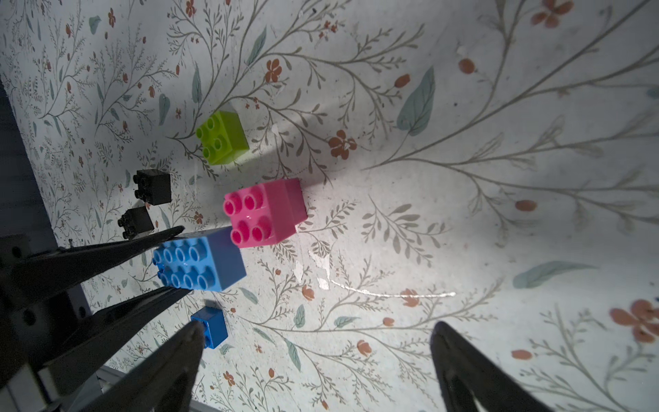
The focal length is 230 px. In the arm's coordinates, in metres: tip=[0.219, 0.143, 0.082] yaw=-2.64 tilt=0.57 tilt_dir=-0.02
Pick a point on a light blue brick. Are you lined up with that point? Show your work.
Light blue brick: pixel (200, 262)
Going straight down, the gripper lands at: (374, 261)
Offset right in the image ≈ -0.085 m
Offset up in the image ≈ 0.008 m
Image right, in the arm's axes = (cos(yaw), sin(yaw)) = (cos(-2.64), sin(-2.64)) = (-0.877, -0.481)
Image up, in the arm's axes = (-sin(yaw), cos(yaw)) = (0.481, -0.877)
Move = offset right × image right + offset up × image up = -0.085 × (-0.877, -0.481) + 0.008 × (0.481, -0.877) = (0.078, 0.034) m
New position = tip + move = (0.219, 0.143) + (0.078, 0.034) = (0.297, 0.177) m
Length of the move = √(0.078² + 0.034²) = 0.085 m
Lined up (within 0.02 m)? 0.085 ≥ 0.02, so no
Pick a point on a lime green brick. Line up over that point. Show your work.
Lime green brick: pixel (220, 133)
Going straight down, the gripper lands at: (374, 261)
Offset right in the image ≈ -0.122 m
Offset up in the image ≈ 0.082 m
Image right, in the arm's axes = (cos(yaw), sin(yaw)) = (cos(-2.64), sin(-2.64)) = (-0.877, -0.481)
Image up, in the arm's axes = (-sin(yaw), cos(yaw)) = (0.481, -0.877)
Move = offset right × image right + offset up × image up = -0.122 × (-0.877, -0.481) + 0.082 × (0.481, -0.877) = (0.146, -0.013) m
New position = tip + move = (0.219, 0.143) + (0.146, -0.013) = (0.365, 0.130) m
Length of the move = √(0.146² + (-0.013)²) = 0.147 m
Already lined up (within 0.02 m)? 0.147 ≥ 0.02, so no
